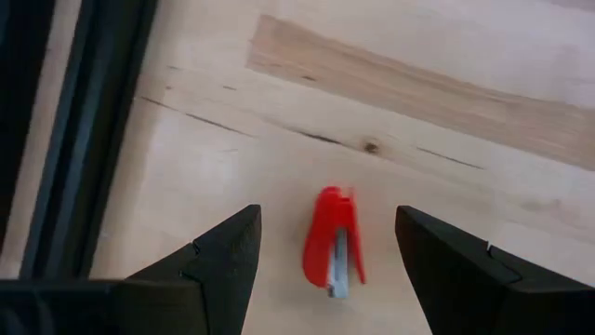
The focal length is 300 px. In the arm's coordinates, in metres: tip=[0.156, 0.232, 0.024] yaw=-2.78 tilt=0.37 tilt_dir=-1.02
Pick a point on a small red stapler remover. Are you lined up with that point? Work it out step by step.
Small red stapler remover: at (334, 253)
Going straight down, the gripper lands at: (326, 216)
Gap right in the picture ≈ 0.002 m
Gap up in the picture ≈ -0.017 m
Picture right, in the arm's axes = (cos(yaw), sin(yaw)) = (cos(-2.78), sin(-2.78)) = (-0.935, -0.354)
Picture up, in the arm's axes = (-sin(yaw), cos(yaw)) = (0.354, -0.935)
Move = gap right × picture right + gap up × picture up = 0.002 × (-0.935, -0.354) + (-0.017) × (0.354, -0.935) = (-0.008, 0.015) m
Goal = tip + move = (0.156, 0.232) + (-0.008, 0.015) = (0.148, 0.247) m
Distance to move = √((-0.008)² + 0.015²) = 0.017 m
Lined up (within 0.02 m)? 0.017 < 0.02, so yes
